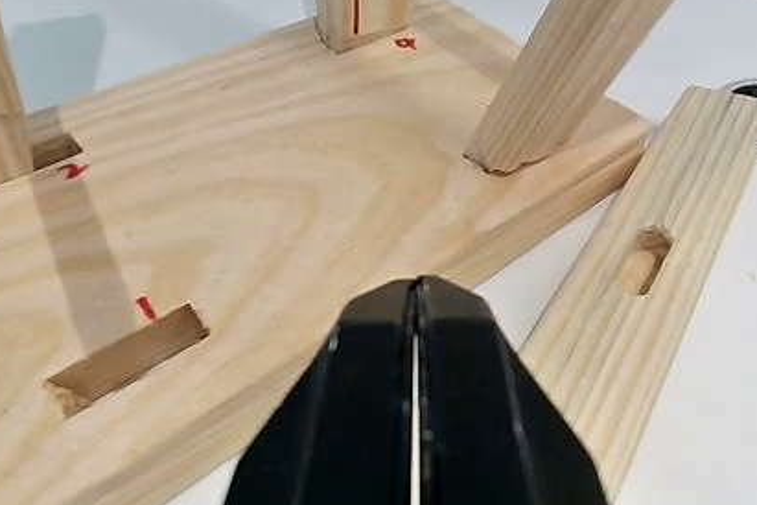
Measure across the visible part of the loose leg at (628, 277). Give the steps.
Real span ≈ 3.7 cm
Opposite edges: (579, 256), (697, 306)
Apparent span = sqrt((697 - 579)^2 + (306 - 256)^2) = 128 px
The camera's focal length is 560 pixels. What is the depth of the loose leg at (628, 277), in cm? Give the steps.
Distance = focal length * real span / apparent span = 560 * 3.7 / 128 = 16.2 cm
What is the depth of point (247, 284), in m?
0.155
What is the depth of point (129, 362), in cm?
14.4
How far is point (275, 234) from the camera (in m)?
0.166
